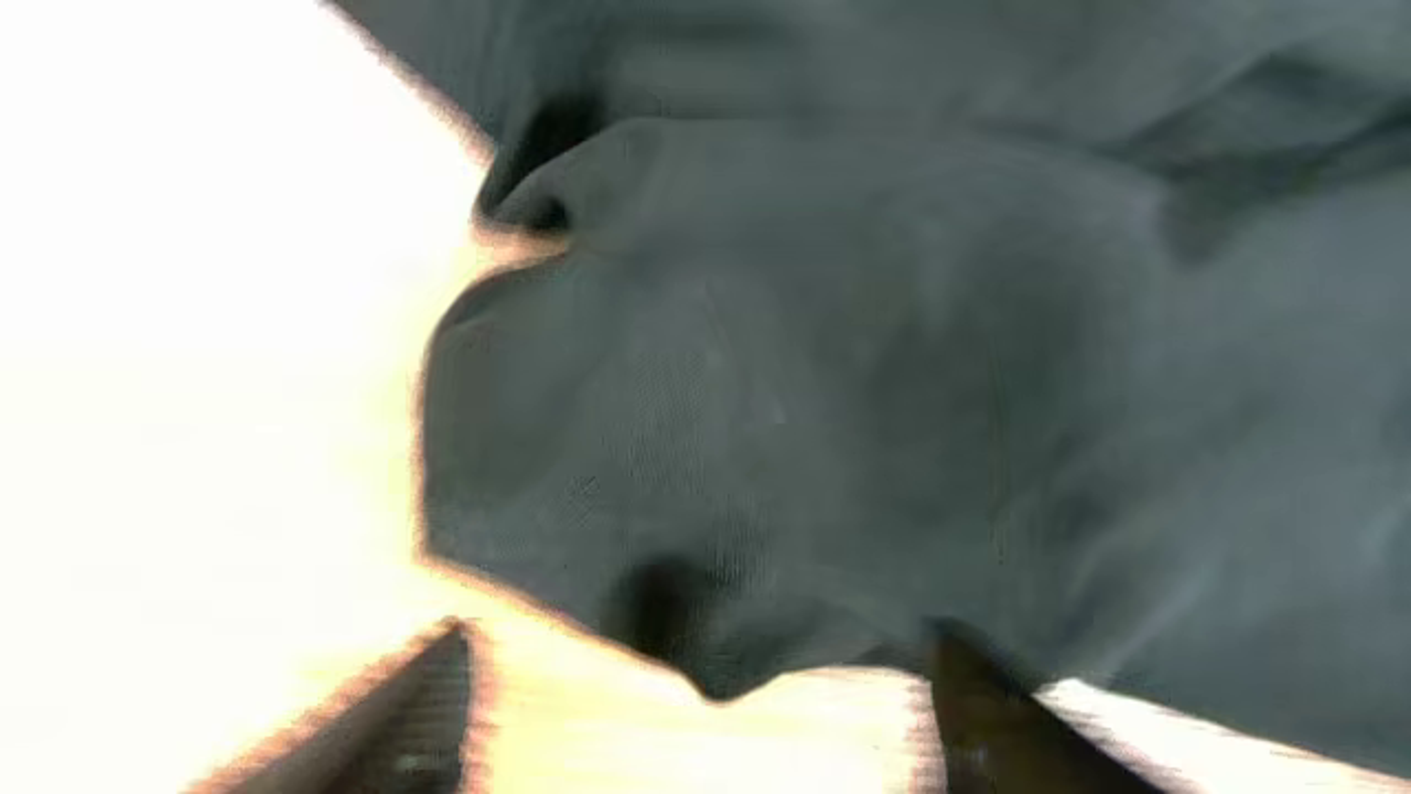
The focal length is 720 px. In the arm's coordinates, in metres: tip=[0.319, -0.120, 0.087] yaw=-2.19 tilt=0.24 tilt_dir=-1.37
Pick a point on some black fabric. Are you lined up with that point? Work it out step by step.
Black fabric: pixel (949, 356)
Spot straight below the gripper: (642, 423)
Error right in the picture ≈ 0.084 m
Error up in the picture ≈ 0.016 m
Picture right, in the arm's axes = (cos(yaw), sin(yaw)) = (cos(-2.19), sin(-2.19)) = (-0.580, -0.814)
Picture up, in the arm's axes = (-sin(yaw), cos(yaw)) = (0.814, -0.580)
Move = error right · picture right + error up · picture up = 0.084 · (-0.580, -0.814) + 0.016 · (0.814, -0.580) = (-0.036, -0.078) m
Goal = tip + move = (0.319, -0.120) + (-0.036, -0.078) = (0.283, -0.198) m
Length of the move = √((-0.036)² + (-0.078)²) = 0.086 m
Lined up (within 0.02 m)? 0.086 ≥ 0.02, so no
